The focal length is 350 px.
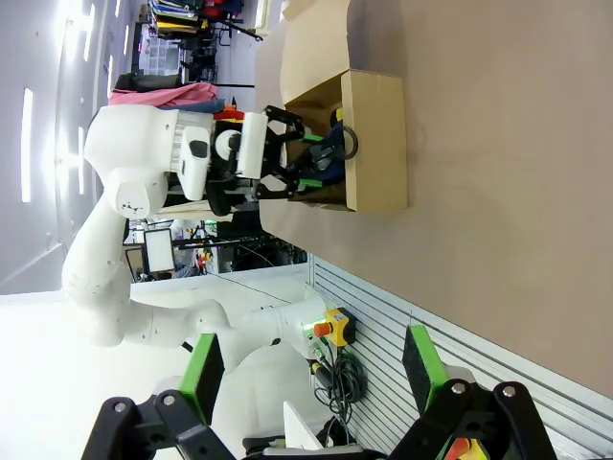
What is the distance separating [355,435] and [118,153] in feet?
3.21

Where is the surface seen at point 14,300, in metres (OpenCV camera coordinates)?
(-1.815, 0.393, 1.570)

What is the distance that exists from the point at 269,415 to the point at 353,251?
2.06m

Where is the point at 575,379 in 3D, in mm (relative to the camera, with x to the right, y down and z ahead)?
(250, 133, 234)

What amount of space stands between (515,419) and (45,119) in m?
4.46

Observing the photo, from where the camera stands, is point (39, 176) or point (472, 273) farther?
point (39, 176)

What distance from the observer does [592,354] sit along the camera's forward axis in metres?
0.22

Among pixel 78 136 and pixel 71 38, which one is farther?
pixel 78 136

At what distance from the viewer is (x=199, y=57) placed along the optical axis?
6528 millimetres

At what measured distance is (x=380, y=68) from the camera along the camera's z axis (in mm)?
467

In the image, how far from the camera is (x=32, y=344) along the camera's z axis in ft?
5.02

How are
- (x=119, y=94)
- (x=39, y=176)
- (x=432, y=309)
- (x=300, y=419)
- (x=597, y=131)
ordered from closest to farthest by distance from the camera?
(x=597, y=131), (x=432, y=309), (x=300, y=419), (x=119, y=94), (x=39, y=176)

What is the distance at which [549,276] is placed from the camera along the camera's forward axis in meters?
0.27

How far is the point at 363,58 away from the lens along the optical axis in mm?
501

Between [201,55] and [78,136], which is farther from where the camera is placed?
[201,55]

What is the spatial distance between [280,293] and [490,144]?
1.90 metres

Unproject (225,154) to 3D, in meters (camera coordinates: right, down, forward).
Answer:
(-0.100, -0.101, 0.408)

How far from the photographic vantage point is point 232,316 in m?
1.98

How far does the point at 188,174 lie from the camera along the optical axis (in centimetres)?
40.7

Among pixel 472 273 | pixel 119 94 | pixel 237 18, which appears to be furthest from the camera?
pixel 237 18

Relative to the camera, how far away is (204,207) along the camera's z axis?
6.706 ft

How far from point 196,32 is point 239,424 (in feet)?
17.01

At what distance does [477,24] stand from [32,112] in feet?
12.91
